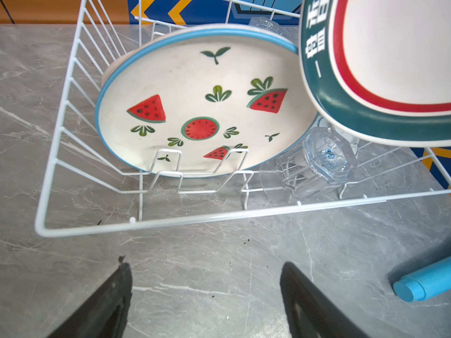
Measuring the gap starting at the gripper and ending at the light blue tube located at (x=409, y=290), which direction would the ruler point, from the camera's view, right or left?
right
Would a gripper starting at the left edge of the image have more or less risk of hitting the blue-rimmed plate located at (x=392, y=58) than one at the right edge?
less
If the camera image were accidentally flipped horizontally once, which side of the gripper would the light blue tube located at (x=409, y=290) be on, right or left?
left
